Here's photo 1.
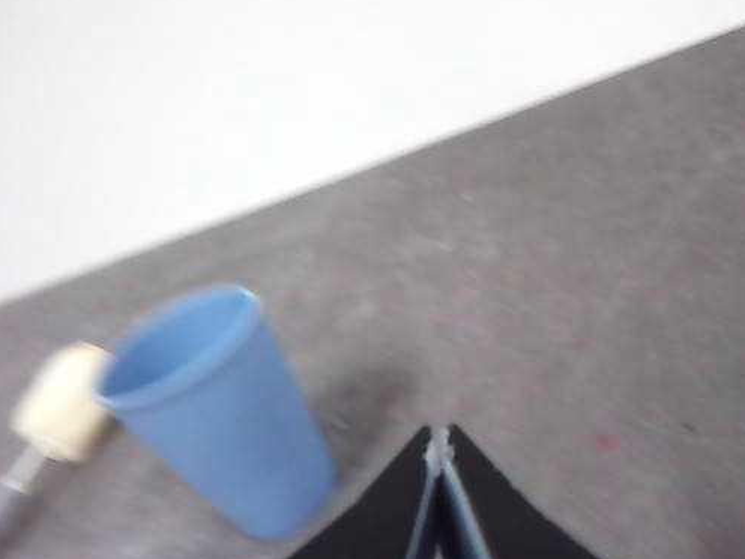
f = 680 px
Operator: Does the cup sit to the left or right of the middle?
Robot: left
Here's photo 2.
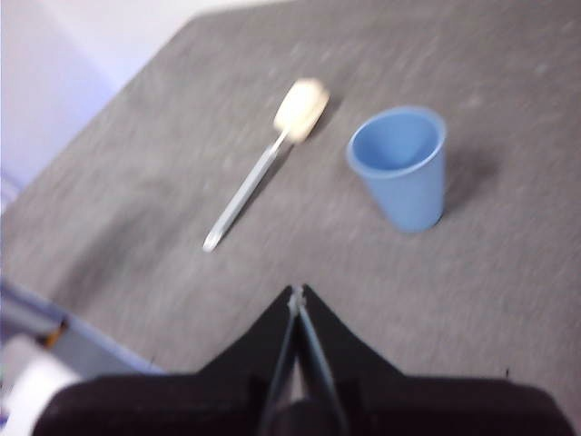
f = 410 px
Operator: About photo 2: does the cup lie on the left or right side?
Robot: right
